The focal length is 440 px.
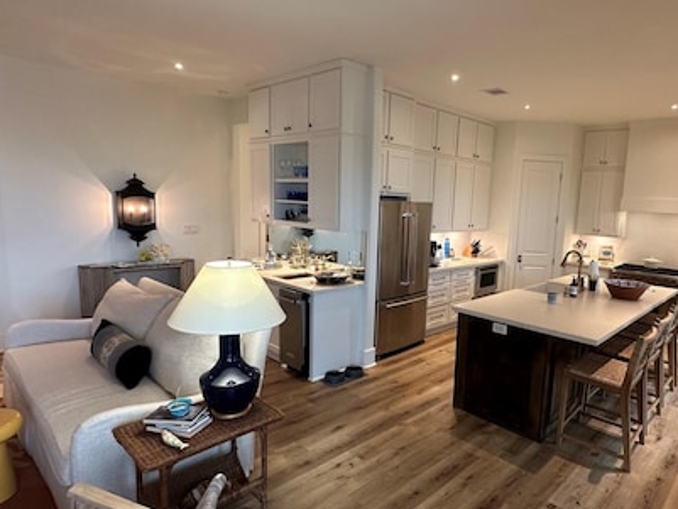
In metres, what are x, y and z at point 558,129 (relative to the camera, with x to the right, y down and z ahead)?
(3.07, -1.73, 5.72)

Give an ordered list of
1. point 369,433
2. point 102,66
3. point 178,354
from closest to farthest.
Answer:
point 178,354, point 369,433, point 102,66

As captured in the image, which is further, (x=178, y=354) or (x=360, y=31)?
(x=360, y=31)

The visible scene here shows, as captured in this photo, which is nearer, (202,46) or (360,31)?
(360,31)

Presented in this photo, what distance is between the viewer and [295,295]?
411cm

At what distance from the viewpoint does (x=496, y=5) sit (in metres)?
2.52

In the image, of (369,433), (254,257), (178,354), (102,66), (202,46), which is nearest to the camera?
(178,354)

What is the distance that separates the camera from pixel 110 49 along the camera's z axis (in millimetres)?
4223

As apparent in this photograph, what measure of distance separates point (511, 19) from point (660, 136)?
3.64 m

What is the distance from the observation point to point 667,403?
3.35 meters

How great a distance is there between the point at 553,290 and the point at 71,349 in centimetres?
384

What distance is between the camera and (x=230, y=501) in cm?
238

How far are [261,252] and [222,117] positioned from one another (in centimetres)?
185

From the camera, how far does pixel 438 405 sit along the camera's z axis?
11.6 feet

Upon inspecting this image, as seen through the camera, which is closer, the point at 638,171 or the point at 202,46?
the point at 202,46

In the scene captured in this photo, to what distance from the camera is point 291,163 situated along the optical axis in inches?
193

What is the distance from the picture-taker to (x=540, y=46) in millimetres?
3053

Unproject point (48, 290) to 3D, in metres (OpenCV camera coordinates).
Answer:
(-2.94, 0.38, 5.21)

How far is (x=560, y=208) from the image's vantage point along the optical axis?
226 inches

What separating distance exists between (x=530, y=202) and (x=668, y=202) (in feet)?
5.62

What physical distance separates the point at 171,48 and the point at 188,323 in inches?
112

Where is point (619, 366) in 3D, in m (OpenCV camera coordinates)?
(1.97, 0.78, 2.79)

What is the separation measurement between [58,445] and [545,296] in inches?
132
